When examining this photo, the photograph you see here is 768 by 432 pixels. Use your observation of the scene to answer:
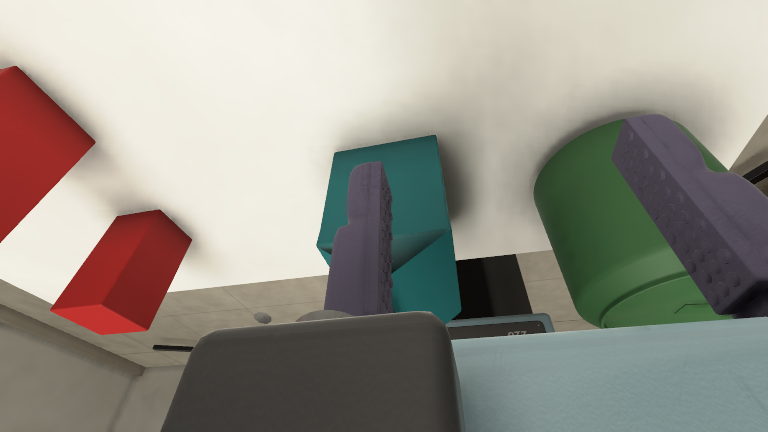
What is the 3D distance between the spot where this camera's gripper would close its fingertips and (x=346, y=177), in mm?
180

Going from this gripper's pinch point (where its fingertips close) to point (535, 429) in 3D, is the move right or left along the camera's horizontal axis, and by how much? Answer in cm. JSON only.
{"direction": "right", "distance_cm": 1.8}

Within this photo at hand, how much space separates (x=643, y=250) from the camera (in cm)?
21.3

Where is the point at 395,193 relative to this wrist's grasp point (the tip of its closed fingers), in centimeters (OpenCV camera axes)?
(0.7, -0.4, 14.9)

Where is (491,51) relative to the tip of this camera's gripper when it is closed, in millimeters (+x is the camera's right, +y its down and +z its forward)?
(78, -108, 133)

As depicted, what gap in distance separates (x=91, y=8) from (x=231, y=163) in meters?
0.146

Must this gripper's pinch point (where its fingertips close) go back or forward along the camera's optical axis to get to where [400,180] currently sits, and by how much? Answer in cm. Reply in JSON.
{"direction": "forward", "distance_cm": 15.7}

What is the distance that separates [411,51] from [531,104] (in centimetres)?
11.1

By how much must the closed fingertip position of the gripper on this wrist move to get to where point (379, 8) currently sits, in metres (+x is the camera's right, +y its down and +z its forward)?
(-0.005, -0.128, 0.113)

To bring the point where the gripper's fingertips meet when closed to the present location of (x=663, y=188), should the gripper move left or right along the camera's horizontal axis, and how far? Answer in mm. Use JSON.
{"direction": "right", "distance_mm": 69}

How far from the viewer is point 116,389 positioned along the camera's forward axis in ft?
9.996

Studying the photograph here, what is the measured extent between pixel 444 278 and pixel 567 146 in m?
0.159

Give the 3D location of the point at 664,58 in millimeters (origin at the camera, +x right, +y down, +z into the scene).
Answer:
(209, -118, 253)

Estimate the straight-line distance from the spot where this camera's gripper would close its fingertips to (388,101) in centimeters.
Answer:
18.4

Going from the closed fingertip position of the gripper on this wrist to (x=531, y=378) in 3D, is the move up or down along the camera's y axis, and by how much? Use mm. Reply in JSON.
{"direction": "down", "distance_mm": 37}

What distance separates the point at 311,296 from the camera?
2146 millimetres

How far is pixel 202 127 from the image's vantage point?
11.99 inches

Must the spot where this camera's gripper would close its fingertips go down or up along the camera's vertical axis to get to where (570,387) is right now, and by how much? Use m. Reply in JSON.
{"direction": "down", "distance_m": 0.037}

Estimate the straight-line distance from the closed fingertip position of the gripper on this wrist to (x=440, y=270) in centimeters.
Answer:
15.4

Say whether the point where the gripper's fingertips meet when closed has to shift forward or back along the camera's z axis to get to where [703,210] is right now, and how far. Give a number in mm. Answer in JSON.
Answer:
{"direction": "back", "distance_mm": 43}
